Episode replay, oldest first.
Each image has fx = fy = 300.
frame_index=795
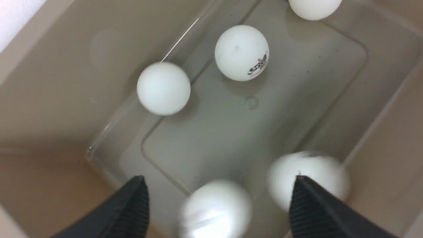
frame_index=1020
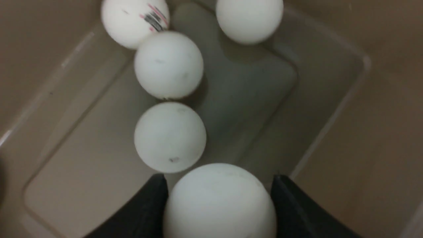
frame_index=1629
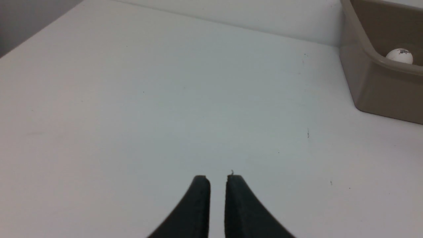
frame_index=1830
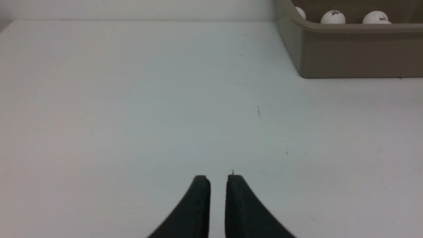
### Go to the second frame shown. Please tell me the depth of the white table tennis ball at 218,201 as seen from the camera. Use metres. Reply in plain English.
Depth: 0.094 m.

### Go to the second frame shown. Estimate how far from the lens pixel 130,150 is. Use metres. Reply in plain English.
0.191 m.

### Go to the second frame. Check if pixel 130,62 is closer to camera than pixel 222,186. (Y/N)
N

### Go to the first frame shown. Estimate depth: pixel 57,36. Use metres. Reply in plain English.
Estimated at 0.177 m.

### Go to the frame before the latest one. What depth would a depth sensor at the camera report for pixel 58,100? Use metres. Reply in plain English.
Its depth is about 0.337 m.

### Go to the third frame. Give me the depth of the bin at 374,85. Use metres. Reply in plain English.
It's roughly 0.369 m from the lens.

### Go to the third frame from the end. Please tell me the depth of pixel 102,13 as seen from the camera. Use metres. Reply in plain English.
0.174 m from the camera.

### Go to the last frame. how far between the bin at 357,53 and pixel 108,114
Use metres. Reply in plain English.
approx 0.317 m

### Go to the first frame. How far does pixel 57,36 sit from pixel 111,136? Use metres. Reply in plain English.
Around 0.094 m.

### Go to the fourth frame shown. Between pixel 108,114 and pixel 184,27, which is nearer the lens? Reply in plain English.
Going with pixel 108,114.

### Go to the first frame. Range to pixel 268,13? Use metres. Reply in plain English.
That's 0.248 m.

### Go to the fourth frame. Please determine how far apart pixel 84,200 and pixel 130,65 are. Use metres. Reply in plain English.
About 0.226 m, straight-line.

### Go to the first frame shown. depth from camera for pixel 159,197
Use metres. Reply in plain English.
0.230 m from the camera.

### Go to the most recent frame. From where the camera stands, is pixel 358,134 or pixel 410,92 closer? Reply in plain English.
pixel 358,134

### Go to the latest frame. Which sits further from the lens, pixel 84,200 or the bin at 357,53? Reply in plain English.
Probably the bin at 357,53.

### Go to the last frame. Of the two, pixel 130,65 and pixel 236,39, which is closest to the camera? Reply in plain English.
Going with pixel 130,65.

